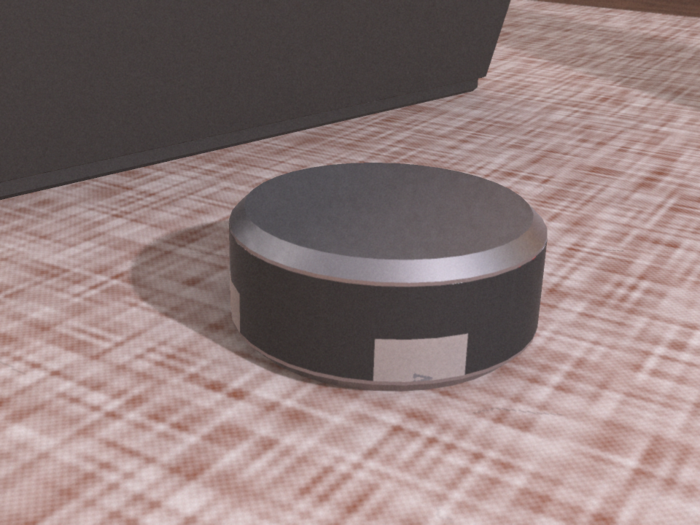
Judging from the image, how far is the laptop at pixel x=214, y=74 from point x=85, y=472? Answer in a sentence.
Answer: My estimate is 23.0 cm.
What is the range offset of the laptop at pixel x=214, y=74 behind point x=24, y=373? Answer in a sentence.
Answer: It's 15.8 cm deeper.
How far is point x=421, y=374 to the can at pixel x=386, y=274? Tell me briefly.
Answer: About 2.7 cm apart.
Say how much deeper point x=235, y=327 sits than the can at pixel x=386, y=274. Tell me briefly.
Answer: Looks like 3.6 cm.
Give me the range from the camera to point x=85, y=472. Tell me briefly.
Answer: Roughly 20.8 cm from the viewpoint.
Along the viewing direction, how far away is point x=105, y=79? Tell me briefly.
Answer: Looks like 36.6 cm.
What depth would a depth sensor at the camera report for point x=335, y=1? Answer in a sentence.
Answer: The depth is 43.0 cm.
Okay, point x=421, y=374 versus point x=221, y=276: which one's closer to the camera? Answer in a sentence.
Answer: Pretty sure it's point x=421, y=374.
